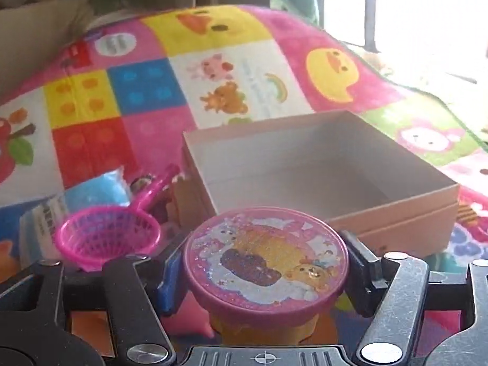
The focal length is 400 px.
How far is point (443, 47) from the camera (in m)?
2.31
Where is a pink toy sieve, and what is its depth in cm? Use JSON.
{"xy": [111, 235], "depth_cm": 29.6}
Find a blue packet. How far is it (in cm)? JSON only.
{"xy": [98, 195], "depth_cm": 32.0}
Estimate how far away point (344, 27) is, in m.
3.20
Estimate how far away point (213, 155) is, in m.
0.43
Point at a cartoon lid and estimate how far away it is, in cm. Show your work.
Pixel: (265, 264)
Edges: (186, 267), (347, 267)
Span in the image = 347 − 186 = 161 px
Actual span ≈ 4.7 cm
Depth = focal length × actual span ÷ span in the image = 400 × 4.7 ÷ 161 = 11.7 cm
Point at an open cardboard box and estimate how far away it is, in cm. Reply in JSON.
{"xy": [395, 211], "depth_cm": 28.2}
